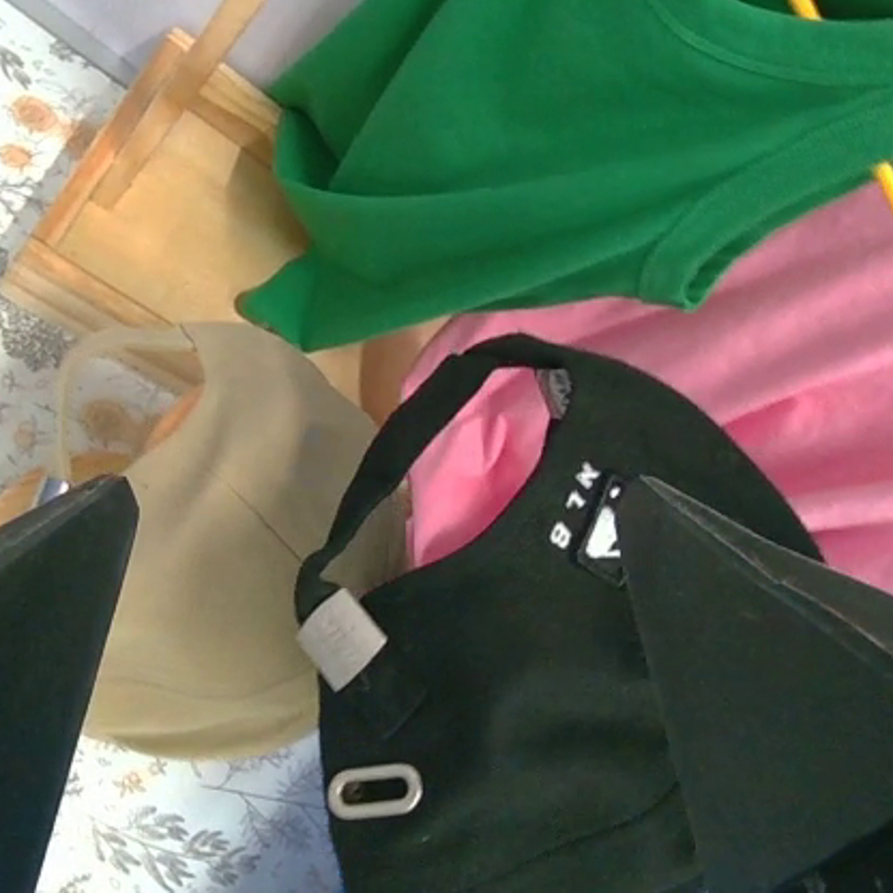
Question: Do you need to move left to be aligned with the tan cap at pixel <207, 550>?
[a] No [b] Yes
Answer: [b] Yes

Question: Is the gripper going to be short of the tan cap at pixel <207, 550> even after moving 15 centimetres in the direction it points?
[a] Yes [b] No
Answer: [b] No

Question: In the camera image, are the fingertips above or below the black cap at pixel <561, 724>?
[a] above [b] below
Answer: [a] above

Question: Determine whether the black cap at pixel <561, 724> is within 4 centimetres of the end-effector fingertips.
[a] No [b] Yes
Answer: [a] No

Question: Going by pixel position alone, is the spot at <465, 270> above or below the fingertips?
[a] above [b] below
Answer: [a] above

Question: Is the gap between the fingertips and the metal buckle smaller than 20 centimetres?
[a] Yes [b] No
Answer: [a] Yes

